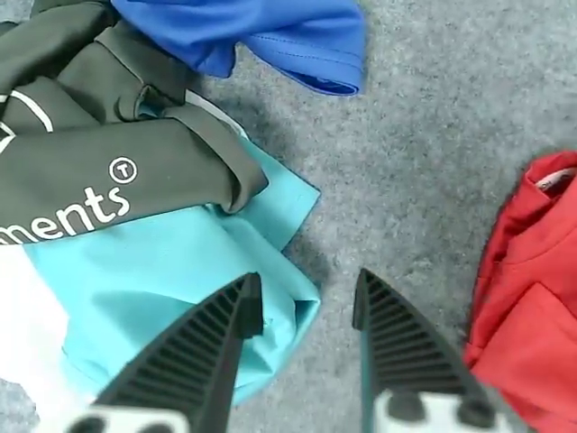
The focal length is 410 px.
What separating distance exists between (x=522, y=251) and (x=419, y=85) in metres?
0.126

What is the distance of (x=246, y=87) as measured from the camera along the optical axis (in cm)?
27.4

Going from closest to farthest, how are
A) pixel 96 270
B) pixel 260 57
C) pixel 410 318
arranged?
pixel 410 318 → pixel 96 270 → pixel 260 57

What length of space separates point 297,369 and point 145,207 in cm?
15.4

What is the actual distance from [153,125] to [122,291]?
0.084 m

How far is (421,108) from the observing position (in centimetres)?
27.6

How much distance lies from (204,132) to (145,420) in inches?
6.34

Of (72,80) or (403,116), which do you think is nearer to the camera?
(72,80)

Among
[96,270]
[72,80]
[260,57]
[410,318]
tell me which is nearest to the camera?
[410,318]

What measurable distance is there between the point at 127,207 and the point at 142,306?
0.050 m

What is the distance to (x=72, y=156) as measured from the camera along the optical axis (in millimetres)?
188

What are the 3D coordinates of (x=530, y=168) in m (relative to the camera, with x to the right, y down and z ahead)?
(0.157, -0.032, 0.264)

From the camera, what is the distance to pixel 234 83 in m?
0.274

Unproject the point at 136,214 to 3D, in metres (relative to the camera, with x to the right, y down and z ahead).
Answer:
(-0.072, -0.002, 0.194)

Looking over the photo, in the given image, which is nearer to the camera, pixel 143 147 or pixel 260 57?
pixel 143 147

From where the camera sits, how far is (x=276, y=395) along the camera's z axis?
276 mm

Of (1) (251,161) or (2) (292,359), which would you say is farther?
(2) (292,359)

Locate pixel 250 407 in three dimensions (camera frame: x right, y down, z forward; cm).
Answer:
(-2.5, 12.8, 27.6)

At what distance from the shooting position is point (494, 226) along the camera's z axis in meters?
0.276

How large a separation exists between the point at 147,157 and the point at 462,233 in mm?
207

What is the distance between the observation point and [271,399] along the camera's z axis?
27.6cm

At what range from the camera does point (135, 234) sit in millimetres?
196

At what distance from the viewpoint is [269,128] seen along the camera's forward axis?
275 mm
